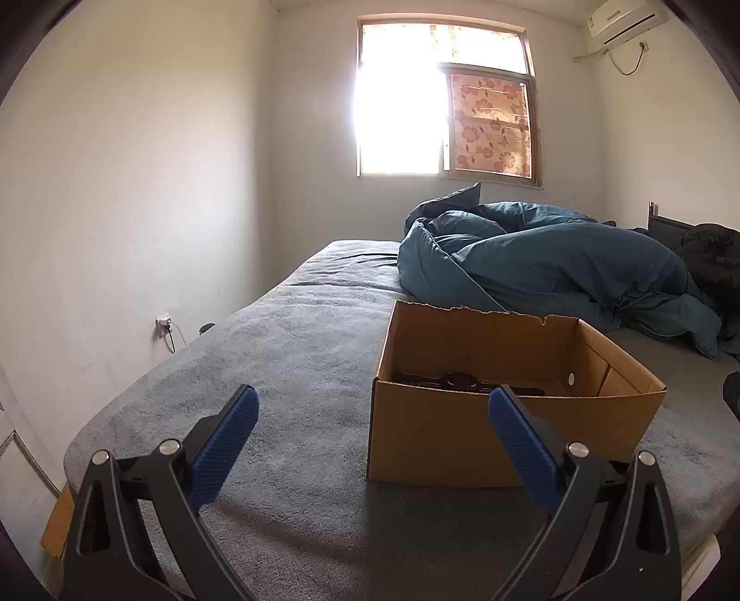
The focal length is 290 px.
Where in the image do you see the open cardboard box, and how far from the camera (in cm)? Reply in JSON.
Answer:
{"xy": [462, 438], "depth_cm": 19.2}

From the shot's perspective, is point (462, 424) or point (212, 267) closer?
point (462, 424)

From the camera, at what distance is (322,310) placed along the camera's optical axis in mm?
635

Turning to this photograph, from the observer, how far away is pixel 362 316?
2.009 feet

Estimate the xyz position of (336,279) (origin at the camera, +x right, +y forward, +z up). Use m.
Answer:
(-0.105, 0.868, 0.099)

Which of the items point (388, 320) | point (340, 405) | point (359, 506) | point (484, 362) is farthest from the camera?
point (388, 320)

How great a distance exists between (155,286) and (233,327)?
838 millimetres

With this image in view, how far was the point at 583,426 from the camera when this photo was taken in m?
0.172

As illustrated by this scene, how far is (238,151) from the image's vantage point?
147.8cm

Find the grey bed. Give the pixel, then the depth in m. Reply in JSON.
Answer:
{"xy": [287, 351], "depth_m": 0.444}

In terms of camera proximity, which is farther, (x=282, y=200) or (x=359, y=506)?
(x=282, y=200)

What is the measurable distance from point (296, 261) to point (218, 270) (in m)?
0.773

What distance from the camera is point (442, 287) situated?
683 millimetres

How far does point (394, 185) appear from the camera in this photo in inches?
74.68

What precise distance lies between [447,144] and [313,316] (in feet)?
6.058

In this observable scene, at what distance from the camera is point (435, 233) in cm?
87.3

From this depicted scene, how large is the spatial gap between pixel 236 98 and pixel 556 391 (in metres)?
2.099

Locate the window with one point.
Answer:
(443, 99)

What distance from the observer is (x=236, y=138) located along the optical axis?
1.424m

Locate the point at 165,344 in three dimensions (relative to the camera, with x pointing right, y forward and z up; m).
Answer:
(-0.952, 1.070, -0.153)
